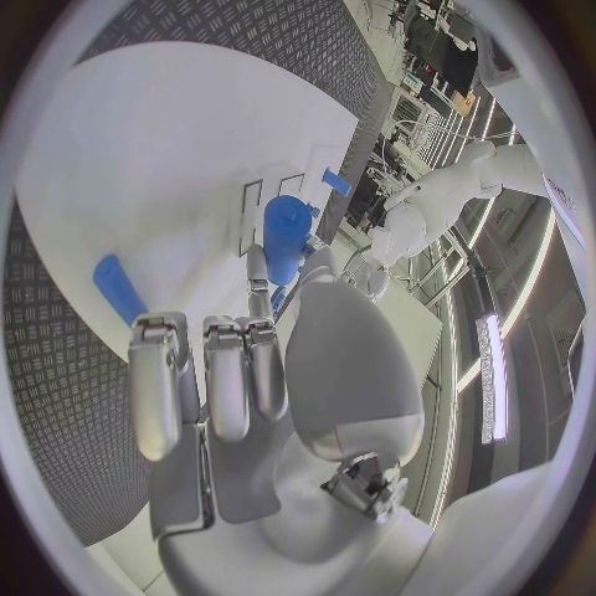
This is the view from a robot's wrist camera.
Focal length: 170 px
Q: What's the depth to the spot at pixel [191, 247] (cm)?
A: 10.4 centimeters
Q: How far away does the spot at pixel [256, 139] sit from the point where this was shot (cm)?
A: 9.9 centimeters
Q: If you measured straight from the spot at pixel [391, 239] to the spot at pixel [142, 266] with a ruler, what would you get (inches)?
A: 14.6 inches
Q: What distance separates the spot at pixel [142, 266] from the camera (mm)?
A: 74 millimeters
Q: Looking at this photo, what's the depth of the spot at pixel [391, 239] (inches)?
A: 11.6 inches
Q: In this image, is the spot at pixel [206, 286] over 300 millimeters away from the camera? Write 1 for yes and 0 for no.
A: 0
